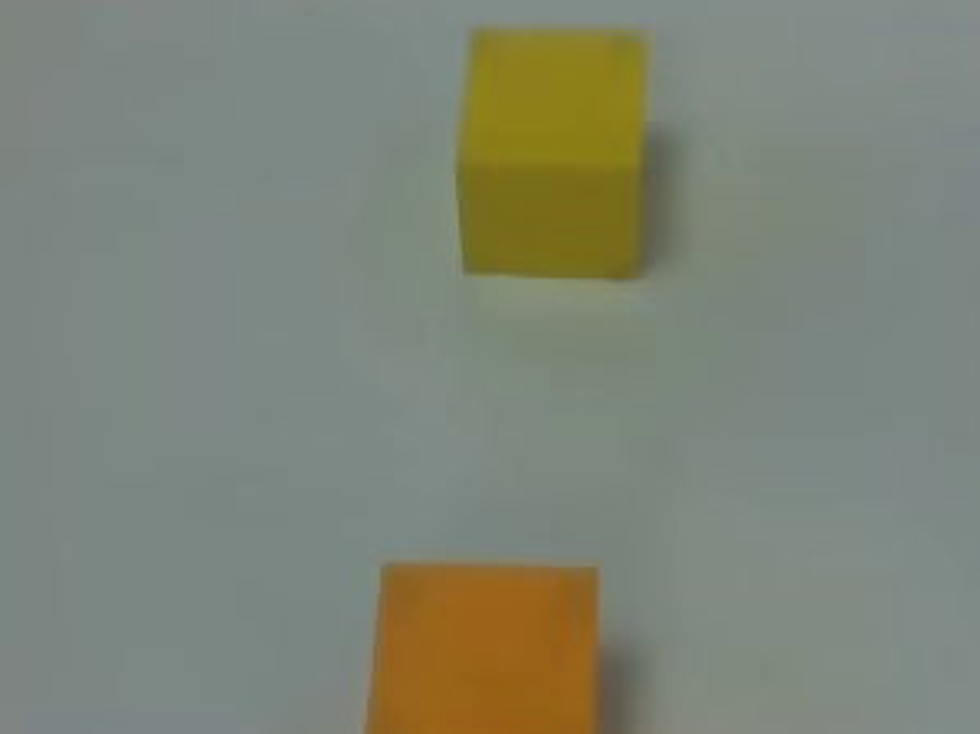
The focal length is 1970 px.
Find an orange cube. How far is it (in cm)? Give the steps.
Location: (486, 647)
Edge pixels: (368, 709), (594, 709)
Size in the image = 594 − 368 = 226 px
Real size ≈ 4.0 cm
Distance = focal length × real size ÷ size in the image = 1970 × 4.0 ÷ 226 = 34.9 cm
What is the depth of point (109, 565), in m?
0.412
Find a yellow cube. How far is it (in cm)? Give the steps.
Location: (552, 122)
Edge pixels: (552, 31), (552, 276)
Size in the image = 276 − 31 = 245 px
Real size ≈ 5.5 cm
Distance = focal length × real size ÷ size in the image = 1970 × 5.5 ÷ 245 = 44.2 cm
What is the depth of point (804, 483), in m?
0.414
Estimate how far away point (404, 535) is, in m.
0.413
